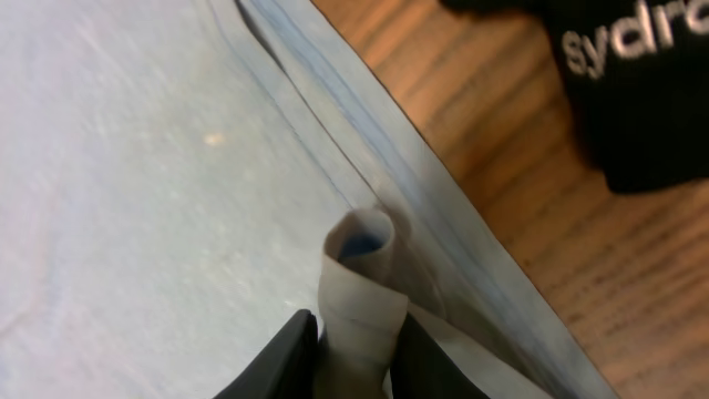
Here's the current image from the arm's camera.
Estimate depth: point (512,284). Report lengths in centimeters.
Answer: ~10.9 centimeters.
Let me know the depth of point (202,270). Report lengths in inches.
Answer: ~5.6 inches.
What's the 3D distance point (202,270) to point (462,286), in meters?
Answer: ~0.099 meters.
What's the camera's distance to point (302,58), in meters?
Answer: ~0.118 meters.
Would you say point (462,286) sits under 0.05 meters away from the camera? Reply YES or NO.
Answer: NO.
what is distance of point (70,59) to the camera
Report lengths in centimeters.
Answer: ~14.7 centimeters.
